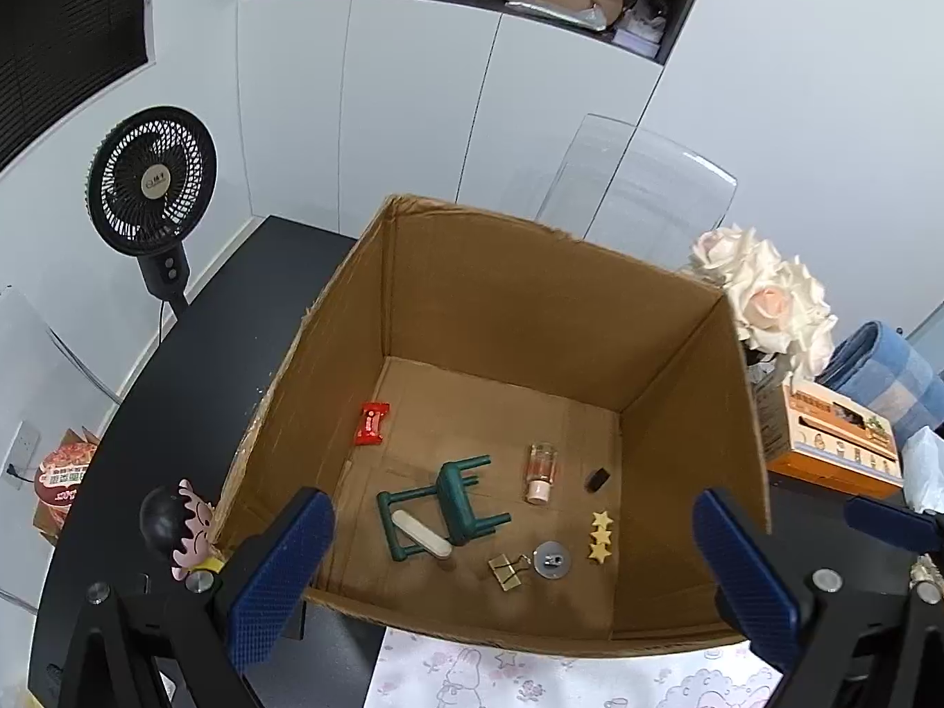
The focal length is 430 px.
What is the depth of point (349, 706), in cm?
25.8
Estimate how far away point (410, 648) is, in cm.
30.4
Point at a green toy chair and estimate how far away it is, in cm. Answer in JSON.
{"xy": [449, 516], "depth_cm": 34.3}
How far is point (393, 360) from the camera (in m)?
0.45
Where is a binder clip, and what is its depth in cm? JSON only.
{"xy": [508, 570], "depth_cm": 35.0}
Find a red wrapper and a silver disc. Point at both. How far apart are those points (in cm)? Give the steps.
Red wrapper: at (370, 424), depth ≈ 38.5 cm
Silver disc: at (553, 559), depth ≈ 36.4 cm
Offset across the image ≈ 21.1 cm
Depth offset = 38.5 − 36.4 = 2.1 cm
Total distance = √(offset across the image² + depth offset²) = √(21.1² + 2.1²) = 21.2 cm
